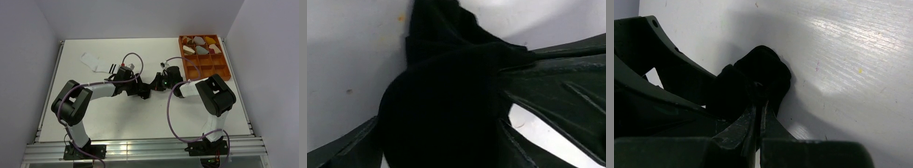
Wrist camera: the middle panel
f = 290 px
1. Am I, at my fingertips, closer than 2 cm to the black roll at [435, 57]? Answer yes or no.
No
